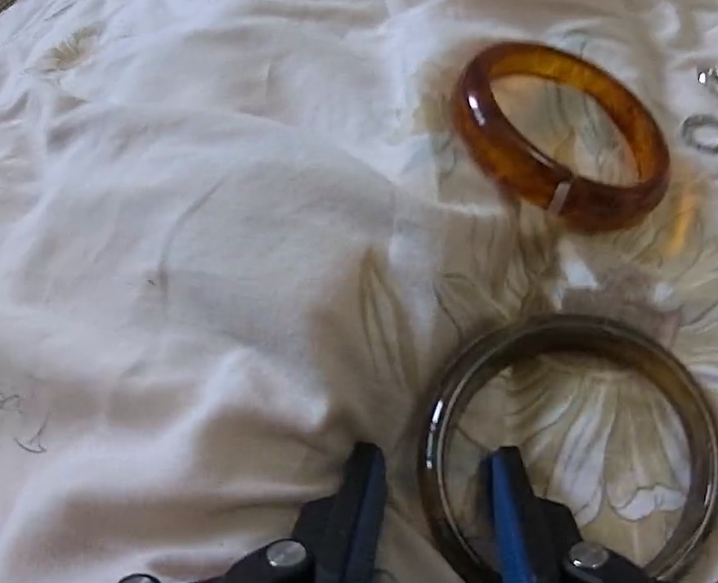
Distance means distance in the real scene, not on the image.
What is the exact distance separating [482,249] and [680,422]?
0.214 ft

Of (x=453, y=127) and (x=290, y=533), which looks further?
(x=453, y=127)

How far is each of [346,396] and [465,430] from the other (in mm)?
30

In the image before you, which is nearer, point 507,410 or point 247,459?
point 247,459

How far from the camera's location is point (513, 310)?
0.115 metres

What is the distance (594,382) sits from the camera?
0.359ft

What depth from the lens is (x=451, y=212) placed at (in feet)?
0.370

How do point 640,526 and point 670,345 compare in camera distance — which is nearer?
point 640,526

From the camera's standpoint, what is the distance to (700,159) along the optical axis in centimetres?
15.3

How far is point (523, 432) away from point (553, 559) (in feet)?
0.120

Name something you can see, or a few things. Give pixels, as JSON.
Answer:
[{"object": "dark bangle", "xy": [569, 448]}, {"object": "amber bangle", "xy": [565, 146]}]

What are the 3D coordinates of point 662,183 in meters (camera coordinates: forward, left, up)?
(0.134, -0.093, 0.036)

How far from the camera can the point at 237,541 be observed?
79 mm

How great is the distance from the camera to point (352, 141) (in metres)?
0.140

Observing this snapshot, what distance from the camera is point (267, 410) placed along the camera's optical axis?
0.092 meters

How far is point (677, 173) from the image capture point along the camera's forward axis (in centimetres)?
14.9

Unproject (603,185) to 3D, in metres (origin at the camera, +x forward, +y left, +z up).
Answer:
(0.125, -0.067, 0.031)

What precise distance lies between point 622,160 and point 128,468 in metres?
0.163
